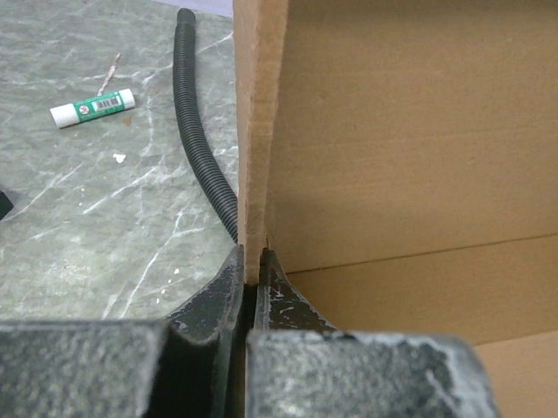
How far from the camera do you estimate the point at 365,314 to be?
196mm

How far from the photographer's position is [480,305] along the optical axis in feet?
0.672

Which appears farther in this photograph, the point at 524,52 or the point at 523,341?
the point at 523,341

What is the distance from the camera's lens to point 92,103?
381 millimetres

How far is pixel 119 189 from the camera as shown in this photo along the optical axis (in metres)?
0.360

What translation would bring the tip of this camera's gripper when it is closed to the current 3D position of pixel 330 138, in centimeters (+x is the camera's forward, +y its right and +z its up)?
(0.9, 2.9, 4.8)

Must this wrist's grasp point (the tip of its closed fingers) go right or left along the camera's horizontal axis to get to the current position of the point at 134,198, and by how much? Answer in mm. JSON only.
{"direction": "left", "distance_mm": 130}

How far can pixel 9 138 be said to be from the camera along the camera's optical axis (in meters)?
0.363

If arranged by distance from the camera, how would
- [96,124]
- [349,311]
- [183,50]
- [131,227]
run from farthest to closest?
[183,50], [96,124], [131,227], [349,311]

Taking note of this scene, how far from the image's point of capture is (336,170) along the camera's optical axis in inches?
6.65

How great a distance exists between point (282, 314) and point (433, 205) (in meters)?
0.141

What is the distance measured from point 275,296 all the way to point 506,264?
0.186 m

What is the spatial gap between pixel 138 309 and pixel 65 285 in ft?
0.206

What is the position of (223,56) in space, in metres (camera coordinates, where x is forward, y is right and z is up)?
(0.484, -0.071, 0.197)

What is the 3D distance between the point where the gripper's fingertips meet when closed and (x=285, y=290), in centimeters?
5.1

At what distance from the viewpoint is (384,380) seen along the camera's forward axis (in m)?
0.031

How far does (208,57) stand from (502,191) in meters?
0.392

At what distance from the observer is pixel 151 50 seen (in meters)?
0.464

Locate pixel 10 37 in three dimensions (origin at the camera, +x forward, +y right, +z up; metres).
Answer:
(0.428, -0.311, 0.198)

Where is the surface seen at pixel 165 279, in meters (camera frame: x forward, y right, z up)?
(0.325, -0.099, -0.062)

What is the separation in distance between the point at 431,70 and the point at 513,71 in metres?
0.038

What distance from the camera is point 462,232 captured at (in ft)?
0.706

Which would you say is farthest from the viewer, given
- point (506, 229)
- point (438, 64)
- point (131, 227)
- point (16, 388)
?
point (131, 227)

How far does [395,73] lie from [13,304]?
0.319m

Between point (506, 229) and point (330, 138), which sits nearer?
point (330, 138)

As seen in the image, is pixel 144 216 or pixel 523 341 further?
pixel 144 216

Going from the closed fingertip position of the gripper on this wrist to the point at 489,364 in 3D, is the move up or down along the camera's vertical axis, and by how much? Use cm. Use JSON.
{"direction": "down", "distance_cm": 6.3}
